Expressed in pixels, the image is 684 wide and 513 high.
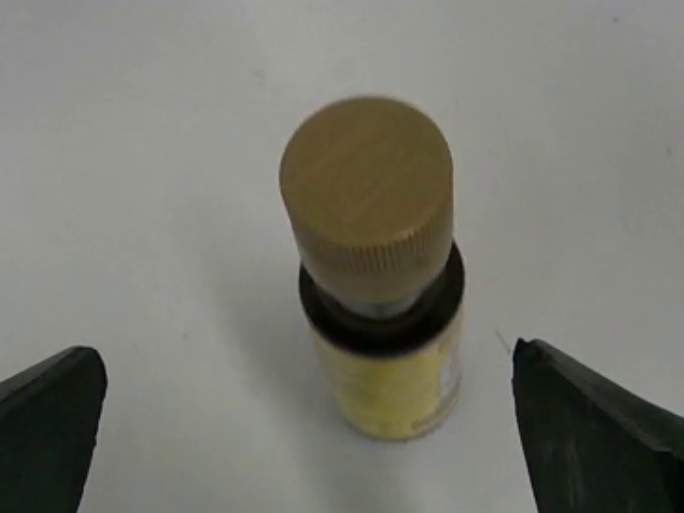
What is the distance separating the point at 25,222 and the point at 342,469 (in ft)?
0.530

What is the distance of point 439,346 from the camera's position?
6.56 inches

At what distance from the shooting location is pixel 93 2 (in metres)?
0.338

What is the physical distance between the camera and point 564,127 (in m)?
0.289

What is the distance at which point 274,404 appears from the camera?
256 mm

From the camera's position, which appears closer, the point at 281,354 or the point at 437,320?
the point at 437,320

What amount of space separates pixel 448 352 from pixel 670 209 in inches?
5.44

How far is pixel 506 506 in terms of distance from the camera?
0.775 feet

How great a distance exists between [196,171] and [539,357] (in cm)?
19.6

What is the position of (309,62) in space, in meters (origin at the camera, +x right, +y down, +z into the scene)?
(-0.014, -0.082, 0.313)

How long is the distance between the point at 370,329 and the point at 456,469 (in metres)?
0.108

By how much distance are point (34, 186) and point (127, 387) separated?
0.321ft

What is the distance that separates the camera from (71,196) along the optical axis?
29.7cm

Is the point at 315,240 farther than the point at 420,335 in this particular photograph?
No

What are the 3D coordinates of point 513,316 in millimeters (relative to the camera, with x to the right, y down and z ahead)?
(61, 21, 261)

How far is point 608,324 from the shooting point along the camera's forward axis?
0.256 metres

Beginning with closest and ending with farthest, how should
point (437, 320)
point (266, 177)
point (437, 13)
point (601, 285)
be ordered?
point (437, 320) → point (601, 285) → point (266, 177) → point (437, 13)

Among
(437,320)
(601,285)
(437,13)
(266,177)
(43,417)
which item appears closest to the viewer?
(43,417)

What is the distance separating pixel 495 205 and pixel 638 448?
0.195 meters

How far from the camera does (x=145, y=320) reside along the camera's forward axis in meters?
0.273

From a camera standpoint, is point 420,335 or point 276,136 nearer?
point 420,335

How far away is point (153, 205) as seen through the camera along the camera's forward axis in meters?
0.292

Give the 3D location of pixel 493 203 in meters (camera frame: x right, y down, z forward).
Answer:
(0.057, -0.020, 0.278)
